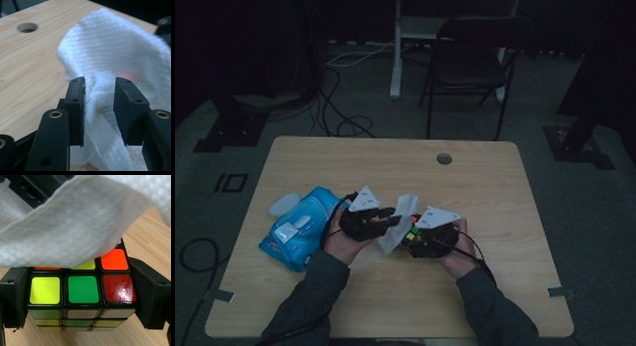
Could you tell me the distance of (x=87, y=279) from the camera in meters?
0.074

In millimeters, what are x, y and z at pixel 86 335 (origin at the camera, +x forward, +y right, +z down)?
(166, 1, 80)

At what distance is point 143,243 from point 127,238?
0.028 m

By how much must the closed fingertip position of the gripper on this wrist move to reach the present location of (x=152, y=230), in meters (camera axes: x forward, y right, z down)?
(0.199, 0.131, -0.063)

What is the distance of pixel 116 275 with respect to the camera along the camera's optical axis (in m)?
0.078

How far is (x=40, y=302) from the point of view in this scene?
2.53 inches

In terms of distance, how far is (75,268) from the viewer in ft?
0.254

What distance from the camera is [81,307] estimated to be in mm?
67

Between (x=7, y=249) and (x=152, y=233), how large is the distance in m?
0.279

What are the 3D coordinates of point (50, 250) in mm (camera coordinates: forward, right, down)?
(89, -20, -6)

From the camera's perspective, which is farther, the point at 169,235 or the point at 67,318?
the point at 169,235

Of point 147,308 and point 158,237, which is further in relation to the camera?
point 158,237

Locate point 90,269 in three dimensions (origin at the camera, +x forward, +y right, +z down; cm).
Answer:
(7.8, 0.2, 0.4)

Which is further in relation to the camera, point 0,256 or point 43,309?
point 0,256

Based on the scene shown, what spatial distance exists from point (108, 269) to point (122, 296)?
0.015 m

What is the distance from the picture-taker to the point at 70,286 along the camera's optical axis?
0.231 feet

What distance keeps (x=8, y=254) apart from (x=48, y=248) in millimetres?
25

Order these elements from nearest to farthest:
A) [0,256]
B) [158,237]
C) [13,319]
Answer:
[13,319] < [0,256] < [158,237]

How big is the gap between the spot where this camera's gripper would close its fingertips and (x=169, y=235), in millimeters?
264

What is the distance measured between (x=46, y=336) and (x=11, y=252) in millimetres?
106

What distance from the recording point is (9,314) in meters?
0.059

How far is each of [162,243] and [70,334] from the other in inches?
8.86

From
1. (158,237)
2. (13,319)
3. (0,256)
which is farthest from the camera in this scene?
(158,237)

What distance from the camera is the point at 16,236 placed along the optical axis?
8.5 cm

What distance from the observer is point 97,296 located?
2.75 inches

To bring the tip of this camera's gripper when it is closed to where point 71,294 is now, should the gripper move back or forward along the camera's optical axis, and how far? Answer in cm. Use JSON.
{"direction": "back", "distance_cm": 4.4}

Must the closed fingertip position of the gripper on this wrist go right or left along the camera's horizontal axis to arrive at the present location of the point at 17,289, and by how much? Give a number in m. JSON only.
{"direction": "left", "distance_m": 0.018}
